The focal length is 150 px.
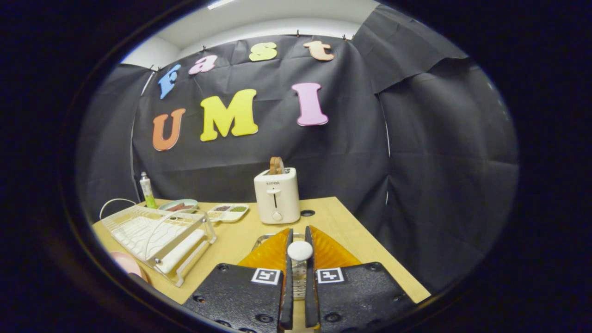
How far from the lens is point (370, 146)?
2.432 ft

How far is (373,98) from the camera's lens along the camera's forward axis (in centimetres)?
70.9

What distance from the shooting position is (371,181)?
763 mm

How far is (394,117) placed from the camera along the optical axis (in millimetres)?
624

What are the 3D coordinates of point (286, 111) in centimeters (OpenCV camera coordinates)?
(-7.1, -35.0, 71.7)

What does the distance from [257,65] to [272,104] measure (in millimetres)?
381

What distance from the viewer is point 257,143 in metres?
0.710

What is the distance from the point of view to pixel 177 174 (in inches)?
25.49

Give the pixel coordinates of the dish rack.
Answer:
[159, 235]

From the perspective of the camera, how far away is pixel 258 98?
70.2 cm

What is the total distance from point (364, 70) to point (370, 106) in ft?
1.066

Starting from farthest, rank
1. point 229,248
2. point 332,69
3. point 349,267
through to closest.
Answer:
point 332,69, point 229,248, point 349,267

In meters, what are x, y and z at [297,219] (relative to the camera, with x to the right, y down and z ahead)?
(-0.008, 0.172, 0.424)

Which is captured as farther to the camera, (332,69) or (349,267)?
(332,69)

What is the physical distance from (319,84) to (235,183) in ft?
2.546

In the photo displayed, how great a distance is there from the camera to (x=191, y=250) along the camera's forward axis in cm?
21.5

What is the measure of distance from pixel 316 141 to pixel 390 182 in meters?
0.499

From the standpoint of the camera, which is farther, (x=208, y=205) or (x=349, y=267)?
(x=208, y=205)

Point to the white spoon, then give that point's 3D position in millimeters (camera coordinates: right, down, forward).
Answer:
(300, 250), at (0, 66, 91)

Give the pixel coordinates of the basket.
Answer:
(265, 239)
